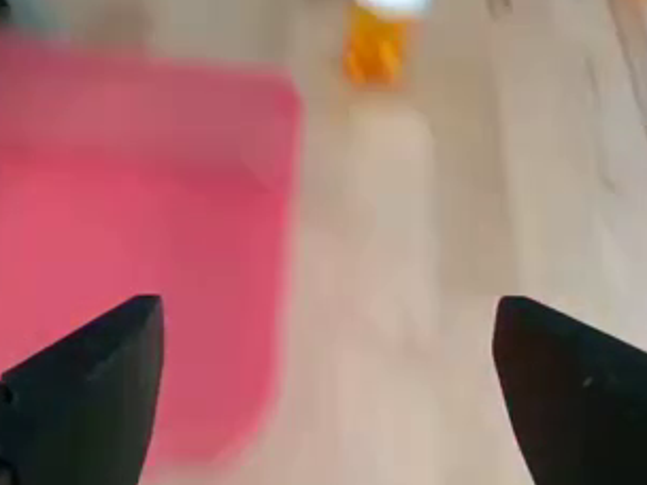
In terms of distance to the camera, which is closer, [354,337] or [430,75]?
[354,337]

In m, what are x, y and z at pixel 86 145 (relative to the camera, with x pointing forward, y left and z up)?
(0.380, 0.136, 0.055)

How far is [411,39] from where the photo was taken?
0.480m

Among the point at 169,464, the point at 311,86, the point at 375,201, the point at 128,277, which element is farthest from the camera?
the point at 311,86

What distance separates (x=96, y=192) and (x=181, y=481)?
0.162 metres

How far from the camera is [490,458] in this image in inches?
12.72

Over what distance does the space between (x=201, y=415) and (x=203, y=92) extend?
163mm

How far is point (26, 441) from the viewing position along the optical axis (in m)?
0.061

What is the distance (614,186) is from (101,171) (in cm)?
30.3

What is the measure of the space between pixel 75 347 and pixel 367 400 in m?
0.257

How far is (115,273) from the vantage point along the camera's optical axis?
34.2 centimetres

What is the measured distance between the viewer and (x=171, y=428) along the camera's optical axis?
0.304 metres

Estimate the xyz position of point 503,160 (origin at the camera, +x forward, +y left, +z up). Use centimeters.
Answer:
(42.8, -10.7, 5.0)

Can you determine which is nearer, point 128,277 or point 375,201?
point 128,277

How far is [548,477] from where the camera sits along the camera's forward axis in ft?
0.311

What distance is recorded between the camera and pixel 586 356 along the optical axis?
0.087m

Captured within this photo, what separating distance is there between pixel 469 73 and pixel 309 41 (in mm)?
109

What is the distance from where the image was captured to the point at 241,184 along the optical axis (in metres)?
0.387

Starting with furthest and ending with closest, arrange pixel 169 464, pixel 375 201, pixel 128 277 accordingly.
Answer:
pixel 375 201 > pixel 128 277 > pixel 169 464

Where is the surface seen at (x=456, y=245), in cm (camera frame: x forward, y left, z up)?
(38.7, -7.1, -0.1)

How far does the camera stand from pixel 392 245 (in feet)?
1.246

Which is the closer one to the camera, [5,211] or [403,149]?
[5,211]

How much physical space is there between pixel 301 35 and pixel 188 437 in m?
0.283
